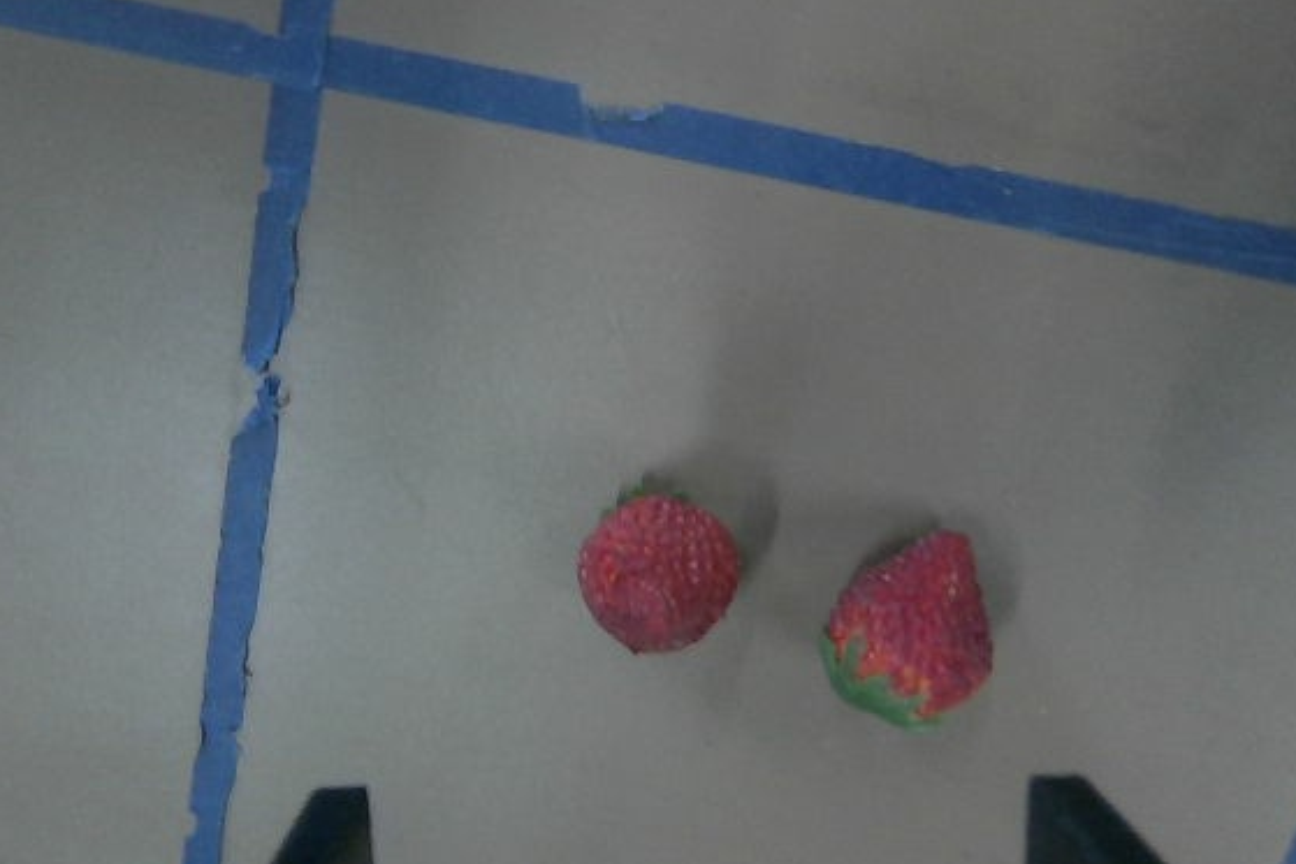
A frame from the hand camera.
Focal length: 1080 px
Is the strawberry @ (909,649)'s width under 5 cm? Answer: Yes
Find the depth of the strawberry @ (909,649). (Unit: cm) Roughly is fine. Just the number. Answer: 20
